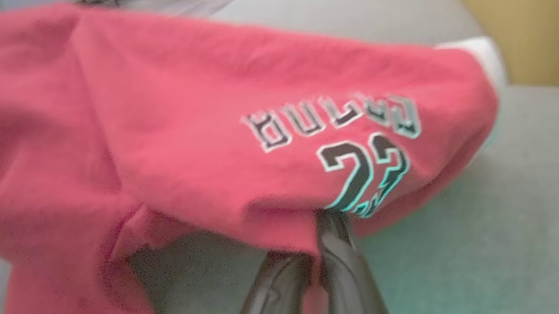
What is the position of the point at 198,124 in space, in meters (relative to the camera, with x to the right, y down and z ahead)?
(-0.026, -0.010, 0.108)

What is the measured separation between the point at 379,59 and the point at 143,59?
0.094m

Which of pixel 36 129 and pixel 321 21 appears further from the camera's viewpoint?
pixel 321 21

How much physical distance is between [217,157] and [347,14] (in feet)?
1.674

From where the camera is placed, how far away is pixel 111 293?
0.116 metres

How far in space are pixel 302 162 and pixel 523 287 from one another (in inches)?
3.98

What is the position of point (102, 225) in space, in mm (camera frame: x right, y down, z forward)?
(-56, 22, 108)

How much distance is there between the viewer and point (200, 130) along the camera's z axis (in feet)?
0.341

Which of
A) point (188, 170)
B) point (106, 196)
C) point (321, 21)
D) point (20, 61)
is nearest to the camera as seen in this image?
point (188, 170)

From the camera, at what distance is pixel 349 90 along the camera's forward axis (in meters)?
0.125

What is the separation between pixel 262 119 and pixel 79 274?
0.080 m

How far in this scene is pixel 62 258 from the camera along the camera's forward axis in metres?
0.110

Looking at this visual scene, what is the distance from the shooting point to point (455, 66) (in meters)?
0.123

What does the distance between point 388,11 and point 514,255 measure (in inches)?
19.56

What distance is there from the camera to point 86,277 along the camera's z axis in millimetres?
111

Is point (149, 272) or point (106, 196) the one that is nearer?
point (106, 196)

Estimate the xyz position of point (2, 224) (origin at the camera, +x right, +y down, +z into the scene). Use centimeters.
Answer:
(-8.8, 2.2, 10.8)

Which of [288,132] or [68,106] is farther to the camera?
[68,106]

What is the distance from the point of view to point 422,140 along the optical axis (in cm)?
10.5

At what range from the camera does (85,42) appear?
5.12 inches

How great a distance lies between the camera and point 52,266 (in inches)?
4.38

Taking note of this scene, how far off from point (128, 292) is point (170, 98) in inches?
2.90

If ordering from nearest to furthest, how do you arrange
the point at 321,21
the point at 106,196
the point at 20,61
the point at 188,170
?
the point at 188,170 < the point at 106,196 < the point at 20,61 < the point at 321,21
